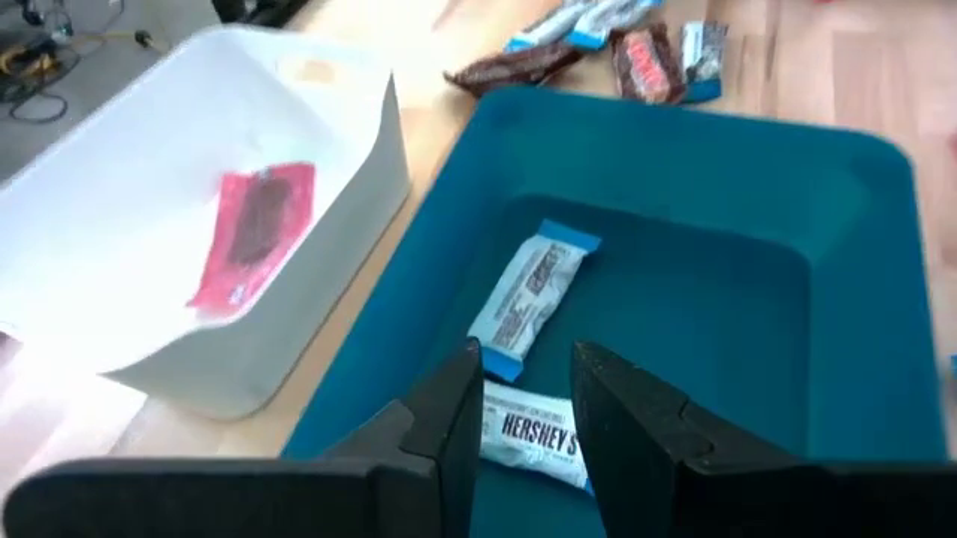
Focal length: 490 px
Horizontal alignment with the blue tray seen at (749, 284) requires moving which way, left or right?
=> Right.
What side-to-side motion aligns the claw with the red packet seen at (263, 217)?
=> 5.6 in left.
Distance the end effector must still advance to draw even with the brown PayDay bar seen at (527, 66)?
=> Roughly 10.4 in.
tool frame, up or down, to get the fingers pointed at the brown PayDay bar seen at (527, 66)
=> Up.
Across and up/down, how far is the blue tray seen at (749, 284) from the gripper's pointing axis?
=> 4.8 in right / 1.3 in down.
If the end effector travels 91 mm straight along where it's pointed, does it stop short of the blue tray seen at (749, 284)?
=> Yep.
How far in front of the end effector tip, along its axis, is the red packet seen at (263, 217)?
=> Roughly 7.4 in.
